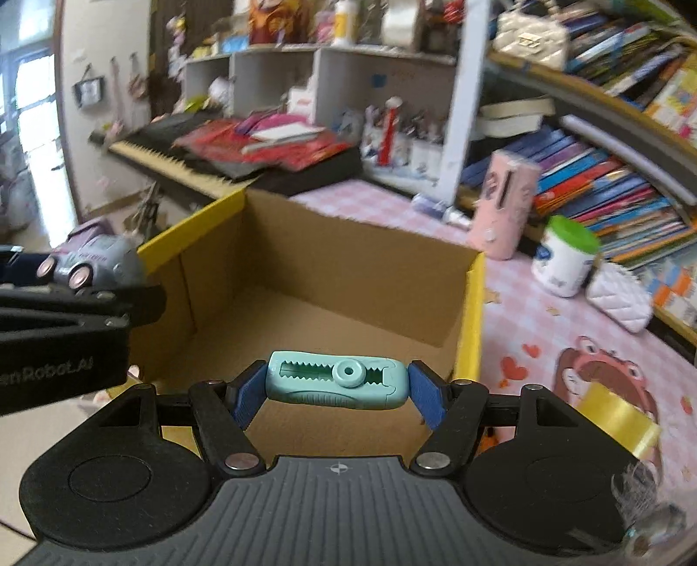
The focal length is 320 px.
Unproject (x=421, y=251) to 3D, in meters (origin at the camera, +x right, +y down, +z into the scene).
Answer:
(0.072, -0.033, 0.272)

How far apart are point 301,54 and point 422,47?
636 millimetres

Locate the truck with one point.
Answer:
[94,257]

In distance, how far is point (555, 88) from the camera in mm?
425

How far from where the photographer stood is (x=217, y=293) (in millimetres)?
320

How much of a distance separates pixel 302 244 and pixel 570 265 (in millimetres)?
385

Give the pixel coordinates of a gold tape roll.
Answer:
(619,418)

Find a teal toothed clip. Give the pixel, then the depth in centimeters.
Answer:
(338,385), 13.3 centimeters

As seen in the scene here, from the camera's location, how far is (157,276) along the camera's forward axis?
233 millimetres

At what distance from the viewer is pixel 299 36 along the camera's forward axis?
72.3cm

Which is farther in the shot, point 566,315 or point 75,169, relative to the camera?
point 75,169

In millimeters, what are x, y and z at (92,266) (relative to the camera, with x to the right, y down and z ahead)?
(-107, -10, 112)

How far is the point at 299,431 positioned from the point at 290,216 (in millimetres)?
195

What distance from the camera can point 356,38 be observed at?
24.52 inches

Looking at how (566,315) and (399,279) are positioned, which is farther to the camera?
(566,315)

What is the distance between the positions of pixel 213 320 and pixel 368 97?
0.86 metres

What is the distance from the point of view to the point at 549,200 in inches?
20.20

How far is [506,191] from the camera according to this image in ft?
1.38

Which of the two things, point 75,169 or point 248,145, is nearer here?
point 248,145

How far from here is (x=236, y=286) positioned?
0.35 meters
